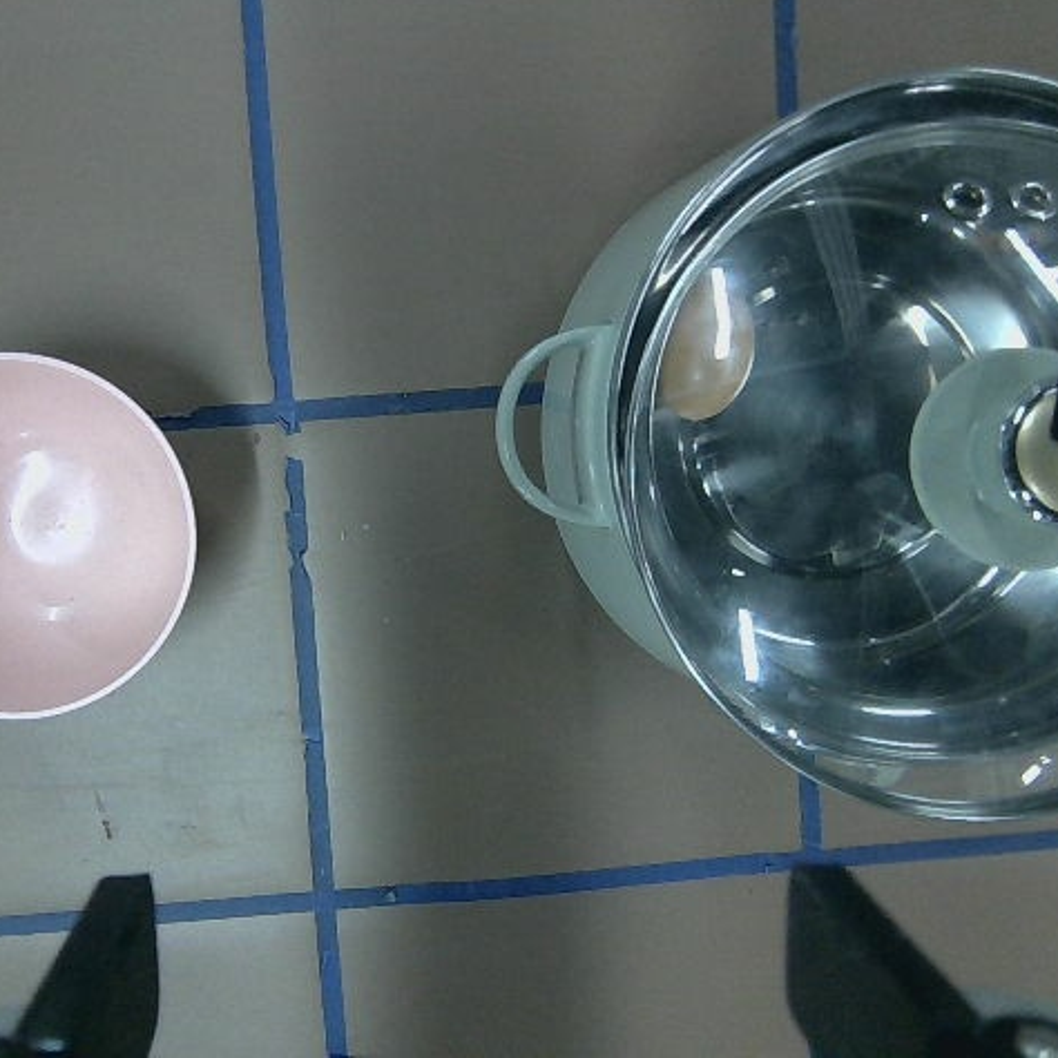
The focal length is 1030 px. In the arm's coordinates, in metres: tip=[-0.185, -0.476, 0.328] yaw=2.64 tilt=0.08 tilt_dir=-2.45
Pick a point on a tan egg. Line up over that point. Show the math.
Tan egg: pixel (706, 360)
Spot straight below the gripper: (394, 621)
Offset right in the picture ≈ 0.129 m
Offset up in the picture ≈ 0.113 m
Picture right, in the arm's axes = (cos(yaw), sin(yaw)) = (cos(2.64), sin(2.64)) = (-0.877, 0.481)
Picture up, in the arm's axes = (-sin(yaw), cos(yaw)) = (-0.481, -0.877)
Move = offset right × picture right + offset up × picture up = 0.129 × (-0.877, 0.481) + 0.113 × (-0.481, -0.877) = (-0.167, -0.037) m
Target = tip + move = (-0.185, -0.476) + (-0.167, -0.037) = (-0.352, -0.513) m
Length of the move = √((-0.167)² + (-0.037)²) = 0.171 m
Already lined up (within 0.02 m)? 0.171 ≥ 0.02, so no
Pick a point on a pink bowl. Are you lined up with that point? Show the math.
Pink bowl: pixel (12, 543)
Spot straight below the gripper: (394, 621)
Offset right in the picture ≈ -0.176 m
Offset up in the picture ≈ 0.040 m
Picture right, in the arm's axes = (cos(yaw), sin(yaw)) = (cos(2.64), sin(2.64)) = (-0.877, 0.481)
Picture up, in the arm's axes = (-sin(yaw), cos(yaw)) = (-0.481, -0.877)
Move = offset right × picture right + offset up × picture up = -0.176 × (-0.877, 0.481) + 0.040 × (-0.481, -0.877) = (0.135, -0.120) m
Target = tip + move = (-0.185, -0.476) + (0.135, -0.120) = (-0.050, -0.596) m
Length of the move = √(0.135² + (-0.120)²) = 0.181 m
Lined up (within 0.02 m)? 0.181 ≥ 0.02, so no
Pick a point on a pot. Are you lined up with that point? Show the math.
Pot: pixel (815, 405)
Spot straight below the gripper: (394, 621)
Offset right in the picture ≈ 0.183 m
Offset up in the picture ≈ 0.096 m
Picture right, in the arm's axes = (cos(yaw), sin(yaw)) = (cos(2.64), sin(2.64)) = (-0.877, 0.481)
Picture up, in the arm's axes = (-sin(yaw), cos(yaw)) = (-0.481, -0.877)
Move = offset right × picture right + offset up × picture up = 0.183 × (-0.877, 0.481) + 0.096 × (-0.481, -0.877) = (-0.207, 0.004) m
Target = tip + move = (-0.185, -0.476) + (-0.207, 0.004) = (-0.392, -0.472) m
Length of the move = √((-0.207)² + 0.004²) = 0.207 m
Lined up (within 0.02 m)? 0.207 ≥ 0.02, so no
